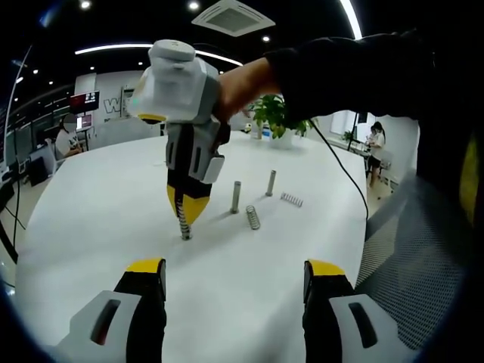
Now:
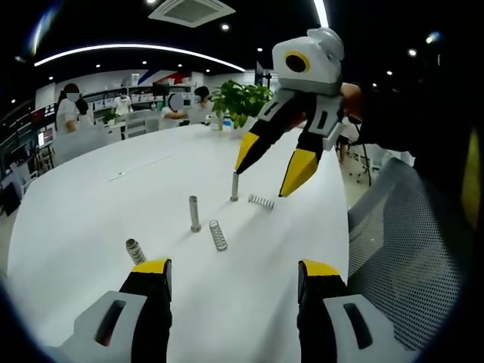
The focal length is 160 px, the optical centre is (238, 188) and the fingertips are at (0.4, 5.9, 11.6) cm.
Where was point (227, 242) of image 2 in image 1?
[260, 224]
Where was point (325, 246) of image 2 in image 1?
[342, 245]
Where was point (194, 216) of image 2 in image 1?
[235, 199]
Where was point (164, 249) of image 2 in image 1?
[205, 224]
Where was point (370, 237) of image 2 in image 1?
[384, 244]
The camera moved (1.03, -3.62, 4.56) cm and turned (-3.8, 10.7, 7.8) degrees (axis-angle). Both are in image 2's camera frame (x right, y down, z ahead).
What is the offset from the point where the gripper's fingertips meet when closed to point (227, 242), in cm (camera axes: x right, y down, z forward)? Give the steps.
In image 1: (260, 224)
Lens distortion: small
Without the rotation = (260, 224) rotated by (3.8, -10.7, -7.8) degrees = (234, 211)
Shift in y = 211 − 242 = -31 px
Pixels from centre = 211 − 188 = 23 px
Depth = (focal length × move down − pixels from centre × move ahead) / shift = (160 × (-3.62) − 23 × 4.56) / (-31) = (-579.2 − 104.88) / (-31) = -684.08 / (-31) = 22.1 cm
Right of the camera ≈ -1.6 cm
Down from the camera ≈ 7.9 cm
Offset = (right, down, depth) − fingertips = (-1.6, 7.9, 22.1) − (0.4, 5.9, 11.6) = (-2.0, 2.0, 10.5) cm
Between the fingers? no
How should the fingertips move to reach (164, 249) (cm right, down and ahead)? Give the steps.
In image 1: (205, 224)
Lens distortion: too large to triangulate
Estimated depth ≈ 19.5 cm
Right of the camera ≈ -10.3 cm
Down from the camera ≈ 8.7 cm
Offset = (right, down, depth) − fingertips = (-10.3, 8.7, 19.5) − (0.4, 5.9, 11.6) = (-10.7, 2.8, 7.9) cm
Between the fingers? no
